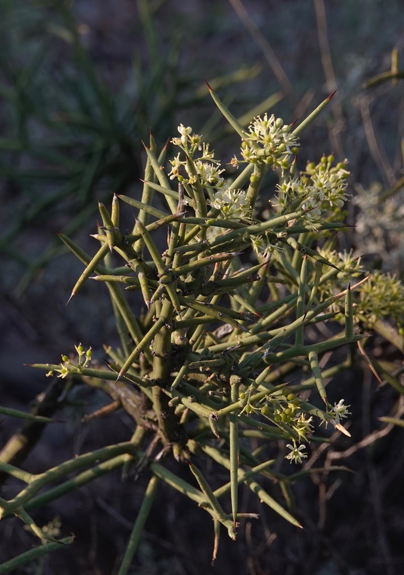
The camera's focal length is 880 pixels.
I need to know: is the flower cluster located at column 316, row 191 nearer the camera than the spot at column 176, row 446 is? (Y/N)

Y

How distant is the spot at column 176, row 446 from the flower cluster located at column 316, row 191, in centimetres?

roughly 14.5 cm

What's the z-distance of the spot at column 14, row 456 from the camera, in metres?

roughly 0.493 m

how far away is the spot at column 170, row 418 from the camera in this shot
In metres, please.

roughly 0.418 m

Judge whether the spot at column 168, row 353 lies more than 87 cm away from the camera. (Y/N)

N

